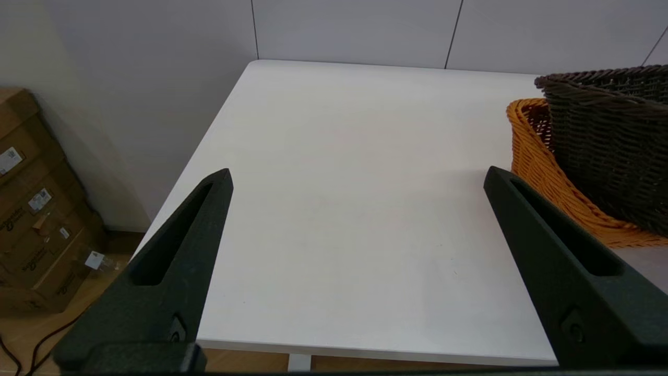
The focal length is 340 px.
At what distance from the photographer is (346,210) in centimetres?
39.0

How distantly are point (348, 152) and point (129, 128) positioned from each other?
26.01 inches

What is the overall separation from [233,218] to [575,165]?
0.36 metres

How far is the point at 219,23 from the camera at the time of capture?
2.153 ft

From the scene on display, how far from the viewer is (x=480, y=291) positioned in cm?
31.9

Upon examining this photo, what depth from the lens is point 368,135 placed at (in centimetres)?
50.7

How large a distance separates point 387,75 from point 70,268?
3.591ft

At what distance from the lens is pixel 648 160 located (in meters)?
0.27

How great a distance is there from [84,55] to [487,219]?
856mm

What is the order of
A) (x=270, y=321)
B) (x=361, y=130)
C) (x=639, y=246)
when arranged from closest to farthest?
1. (x=270, y=321)
2. (x=639, y=246)
3. (x=361, y=130)

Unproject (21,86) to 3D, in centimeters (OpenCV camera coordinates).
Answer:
(-77.2, -25.6, 81.2)

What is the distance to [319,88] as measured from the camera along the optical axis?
0.61 metres

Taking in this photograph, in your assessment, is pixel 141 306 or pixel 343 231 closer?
pixel 141 306

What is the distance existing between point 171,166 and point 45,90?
1.082 feet

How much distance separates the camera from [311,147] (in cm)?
47.9

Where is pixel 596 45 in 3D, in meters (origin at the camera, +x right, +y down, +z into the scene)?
(0.512, -0.292, 0.662)

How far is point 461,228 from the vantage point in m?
0.38

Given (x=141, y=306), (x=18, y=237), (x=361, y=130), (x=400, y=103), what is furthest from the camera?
(x=18, y=237)

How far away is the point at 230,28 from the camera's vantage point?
66.2cm

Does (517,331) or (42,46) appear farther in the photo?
(42,46)

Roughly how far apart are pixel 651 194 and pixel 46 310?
4.583ft

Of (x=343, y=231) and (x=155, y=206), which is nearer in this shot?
(x=343, y=231)

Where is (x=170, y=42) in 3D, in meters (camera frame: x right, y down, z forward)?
(-0.344, -0.308, 0.685)
